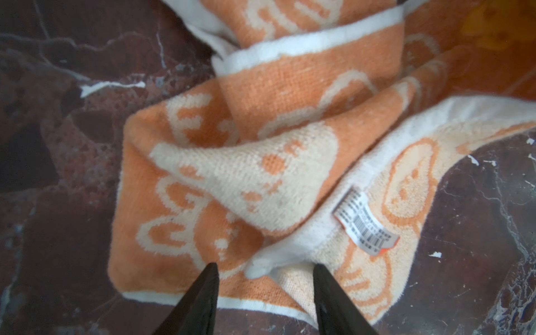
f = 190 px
Output the position of the little care label minus the position of the fingertips, along camera axes x right, y down, z forward, in centimeters. (4.9, -2.1, -0.3)
